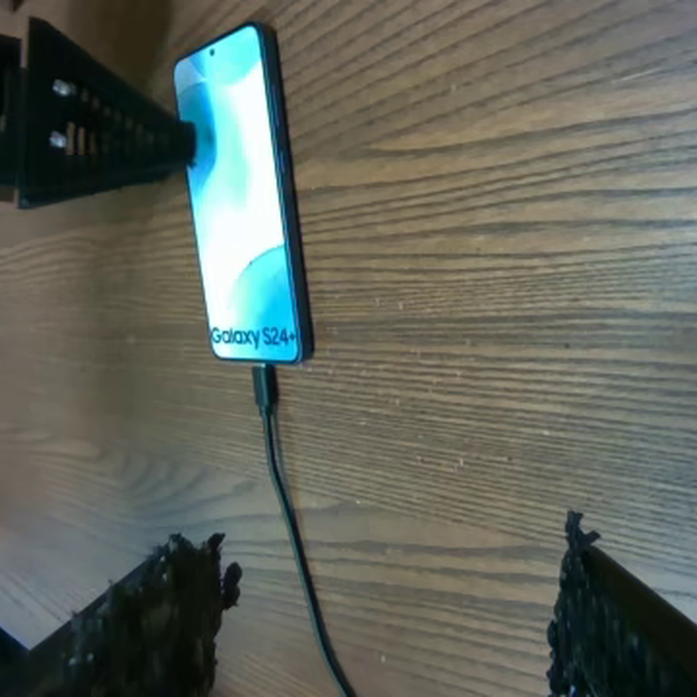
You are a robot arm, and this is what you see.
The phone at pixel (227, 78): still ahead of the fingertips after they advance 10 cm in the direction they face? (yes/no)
yes
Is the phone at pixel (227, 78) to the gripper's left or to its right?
left
